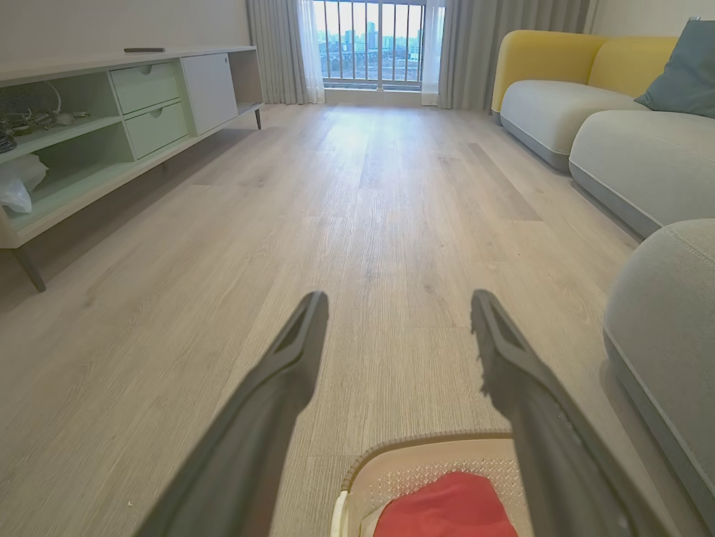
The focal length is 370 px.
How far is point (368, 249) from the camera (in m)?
1.17
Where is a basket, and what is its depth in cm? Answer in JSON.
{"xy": [404, 463], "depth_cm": 46.0}
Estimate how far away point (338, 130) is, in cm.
260.7
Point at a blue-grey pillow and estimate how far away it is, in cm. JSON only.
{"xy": [701, 84], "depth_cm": 153.9}
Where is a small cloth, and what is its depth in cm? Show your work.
Pixel: (453, 508)
Opposite edges: (387, 504), (501, 504)
Apparent size = 501 - 387 = 114 px
Actual size ≈ 15.3 cm
Distance from the camera = focal length × actual size / apparent size = 370 × 15.3 / 114 = 49.7 cm
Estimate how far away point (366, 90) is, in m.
3.57
